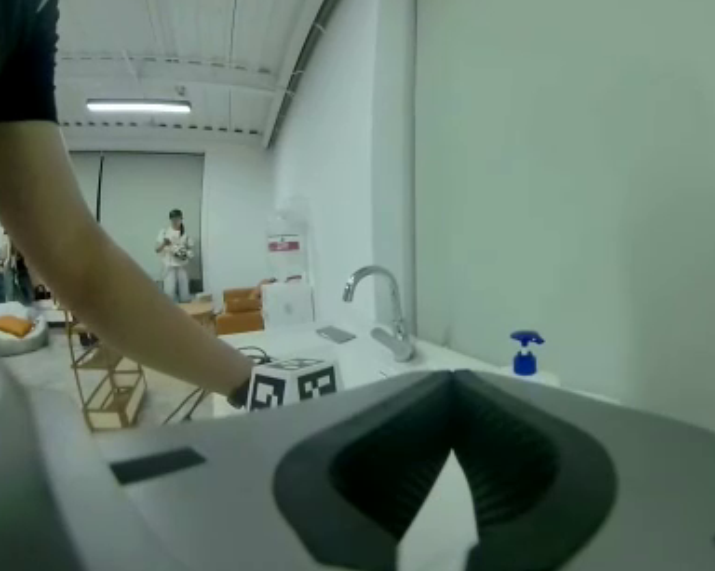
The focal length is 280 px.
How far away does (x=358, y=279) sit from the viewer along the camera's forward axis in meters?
0.675

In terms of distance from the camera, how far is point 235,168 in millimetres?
4589

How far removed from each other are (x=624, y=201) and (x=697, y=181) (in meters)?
0.140

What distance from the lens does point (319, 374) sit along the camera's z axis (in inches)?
11.81

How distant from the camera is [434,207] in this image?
0.886 meters

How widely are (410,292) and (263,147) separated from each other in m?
4.725

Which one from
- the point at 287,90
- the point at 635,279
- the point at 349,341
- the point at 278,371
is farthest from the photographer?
the point at 287,90

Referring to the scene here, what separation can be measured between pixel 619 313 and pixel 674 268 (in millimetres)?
139

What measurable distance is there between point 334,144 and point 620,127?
1262 millimetres

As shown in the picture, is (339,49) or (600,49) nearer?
(600,49)

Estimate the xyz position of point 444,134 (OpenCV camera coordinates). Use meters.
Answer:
(0.264, -0.493, 0.800)

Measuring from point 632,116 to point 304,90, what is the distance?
259.2 cm

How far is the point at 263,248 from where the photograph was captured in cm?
484.4

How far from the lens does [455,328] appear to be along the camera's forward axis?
851 mm

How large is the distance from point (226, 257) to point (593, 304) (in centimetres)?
502.4

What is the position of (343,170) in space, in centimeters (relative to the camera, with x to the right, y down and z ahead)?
(-7.9, -50.5, 120.4)

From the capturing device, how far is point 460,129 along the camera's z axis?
0.727m

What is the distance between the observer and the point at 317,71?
1.756m

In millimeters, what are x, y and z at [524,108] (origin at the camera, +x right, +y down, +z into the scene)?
(388, -430, 510)

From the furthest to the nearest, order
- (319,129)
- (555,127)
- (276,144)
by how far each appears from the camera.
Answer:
1. (276,144)
2. (319,129)
3. (555,127)

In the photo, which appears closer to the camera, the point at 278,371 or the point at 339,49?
the point at 278,371

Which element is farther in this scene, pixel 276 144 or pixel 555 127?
pixel 276 144

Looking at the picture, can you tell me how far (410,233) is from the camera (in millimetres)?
1006
